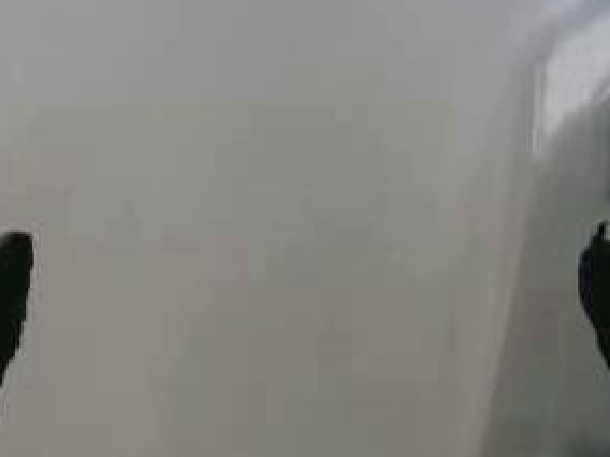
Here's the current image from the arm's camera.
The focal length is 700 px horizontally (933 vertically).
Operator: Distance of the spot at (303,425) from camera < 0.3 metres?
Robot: No
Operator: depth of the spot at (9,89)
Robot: About 431 millimetres.
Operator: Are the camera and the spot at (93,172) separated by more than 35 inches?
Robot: No
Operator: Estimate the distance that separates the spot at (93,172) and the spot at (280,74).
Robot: roughly 129 millimetres
